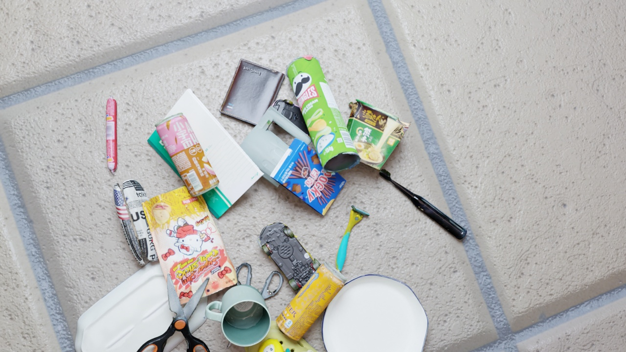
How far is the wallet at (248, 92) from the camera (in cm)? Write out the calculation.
Edge pixels: (263, 66), (241, 120)
True size ≈ 11.8 cm
Apparent size = √((263 − 241)² + (120 − 66)²) = 58 px
Focal length ≈ 450 px
Distance from the camera = focal length × true size ÷ apparent size = 450 × 11.8 ÷ 58 = 91.6 cm
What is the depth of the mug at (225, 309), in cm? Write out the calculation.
Edge pixels: (225, 292), (260, 341)
True size ≈ 10.9 cm
Apparent size = √((260 − 225)² + (341 − 292)²) = 60 px
Distance from the camera = focal length × true size ÷ apparent size = 450 × 10.9 ÷ 60 = 81.8 cm
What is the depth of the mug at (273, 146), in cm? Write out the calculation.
Edge pixels: (300, 110), (257, 166)
True size ≈ 13.4 cm
Apparent size = √((300 − 257)² + (166 − 110)²) = 71 px
Distance from the camera = focal length × true size ÷ apparent size = 450 × 13.4 ÷ 71 = 84.9 cm
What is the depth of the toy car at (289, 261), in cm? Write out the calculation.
Edge pixels: (263, 228), (308, 279)
True size ≈ 13.3 cm
Apparent size = √((308 − 263)² + (279 − 228)²) = 68 px
Distance from the camera = focal length × true size ÷ apparent size = 450 × 13.3 ÷ 68 = 88.0 cm
